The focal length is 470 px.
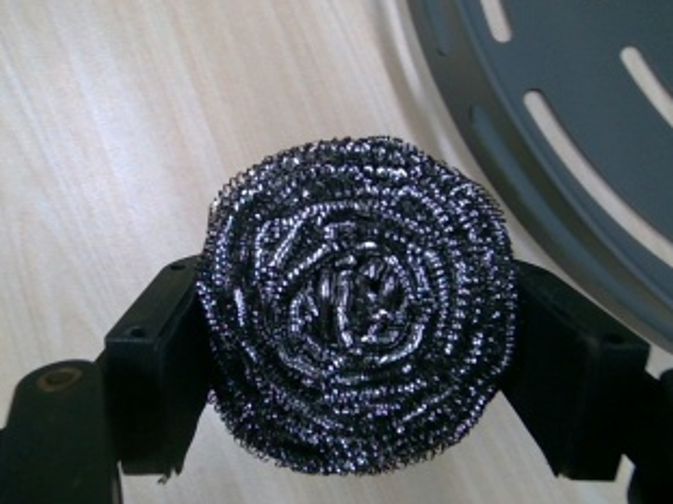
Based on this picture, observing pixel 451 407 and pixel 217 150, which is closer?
pixel 451 407

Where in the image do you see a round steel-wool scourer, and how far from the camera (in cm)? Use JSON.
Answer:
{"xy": [355, 303], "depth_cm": 7.7}

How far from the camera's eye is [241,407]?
0.263 ft

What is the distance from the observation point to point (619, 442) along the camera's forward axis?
0.234 feet

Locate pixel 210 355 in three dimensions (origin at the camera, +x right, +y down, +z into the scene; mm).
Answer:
(-22, 18, 80)

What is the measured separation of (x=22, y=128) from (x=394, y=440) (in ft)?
0.589

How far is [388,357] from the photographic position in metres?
0.078

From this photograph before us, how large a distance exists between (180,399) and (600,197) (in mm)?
173

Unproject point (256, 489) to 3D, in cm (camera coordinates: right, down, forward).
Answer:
(-3.1, 9.1, 17.8)

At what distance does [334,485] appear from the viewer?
0.179 metres

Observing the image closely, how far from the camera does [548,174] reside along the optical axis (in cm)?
14.8

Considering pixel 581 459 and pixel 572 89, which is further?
pixel 572 89

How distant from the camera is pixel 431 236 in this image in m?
0.077

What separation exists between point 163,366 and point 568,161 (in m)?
0.171

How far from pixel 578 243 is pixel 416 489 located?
0.108 metres

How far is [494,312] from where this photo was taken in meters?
0.081

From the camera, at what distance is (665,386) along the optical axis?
0.065 metres

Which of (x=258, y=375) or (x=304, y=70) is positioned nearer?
(x=258, y=375)
